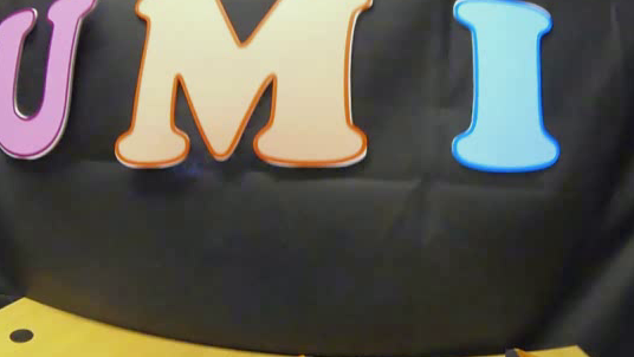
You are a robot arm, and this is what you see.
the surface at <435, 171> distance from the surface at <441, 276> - 16.7 cm
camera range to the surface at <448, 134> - 47.4 cm
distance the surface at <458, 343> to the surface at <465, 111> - 40.1 cm
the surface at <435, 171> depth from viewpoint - 47.5 cm
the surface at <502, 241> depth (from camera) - 47.8 cm
